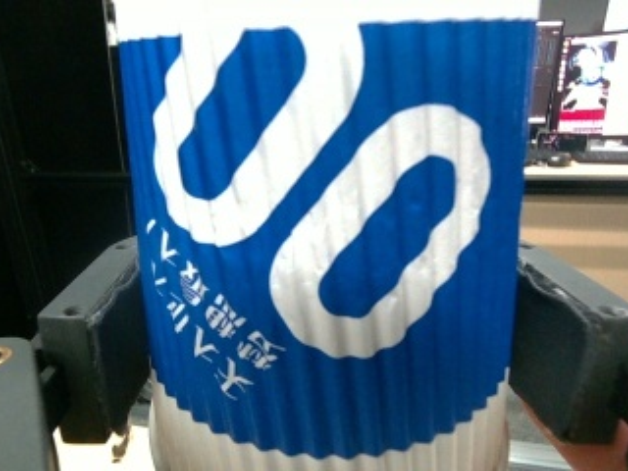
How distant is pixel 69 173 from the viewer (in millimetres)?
1162

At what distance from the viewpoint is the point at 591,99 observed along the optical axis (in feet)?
5.188

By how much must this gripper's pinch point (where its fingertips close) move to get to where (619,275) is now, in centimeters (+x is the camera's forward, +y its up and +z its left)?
(128.9, -11.8, -95.4)

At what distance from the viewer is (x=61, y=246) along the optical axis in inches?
49.05

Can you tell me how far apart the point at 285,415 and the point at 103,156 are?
124.7 cm

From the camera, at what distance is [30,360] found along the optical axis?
0.194 feet

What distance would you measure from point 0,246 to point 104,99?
54.7cm

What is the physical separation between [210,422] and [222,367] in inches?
0.40

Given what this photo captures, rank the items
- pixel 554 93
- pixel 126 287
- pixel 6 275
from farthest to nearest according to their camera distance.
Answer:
pixel 554 93 → pixel 6 275 → pixel 126 287

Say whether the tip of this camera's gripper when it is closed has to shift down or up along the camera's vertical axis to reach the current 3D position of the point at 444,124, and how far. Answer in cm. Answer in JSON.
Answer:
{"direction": "up", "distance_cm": 2.2}

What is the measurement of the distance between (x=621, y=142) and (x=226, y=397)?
1.916 metres

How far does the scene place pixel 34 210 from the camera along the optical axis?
3.939ft

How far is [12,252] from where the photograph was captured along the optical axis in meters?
1.198

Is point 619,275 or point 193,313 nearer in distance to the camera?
point 193,313

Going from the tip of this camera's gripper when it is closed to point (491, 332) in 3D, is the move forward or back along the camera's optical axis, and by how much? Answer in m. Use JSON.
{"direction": "back", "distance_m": 0.048}

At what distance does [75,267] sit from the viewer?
126.6 centimetres

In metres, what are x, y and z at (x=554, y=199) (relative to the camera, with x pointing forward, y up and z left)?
(1.352, 0.111, -0.731)

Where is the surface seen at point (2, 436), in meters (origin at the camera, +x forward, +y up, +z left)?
(0.046, -0.023, 0.036)

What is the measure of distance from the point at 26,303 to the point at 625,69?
2122 millimetres

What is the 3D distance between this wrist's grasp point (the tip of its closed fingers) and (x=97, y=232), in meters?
1.278

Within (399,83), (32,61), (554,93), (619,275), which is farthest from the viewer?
(554,93)

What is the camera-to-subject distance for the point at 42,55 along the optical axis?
3.454 ft

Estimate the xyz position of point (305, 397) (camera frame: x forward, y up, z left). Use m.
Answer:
(0.059, -0.022, 0.001)

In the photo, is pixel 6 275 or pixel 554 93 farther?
pixel 554 93

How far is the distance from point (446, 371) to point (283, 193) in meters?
0.035

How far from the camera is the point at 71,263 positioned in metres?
1.263

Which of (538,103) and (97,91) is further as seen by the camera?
(538,103)
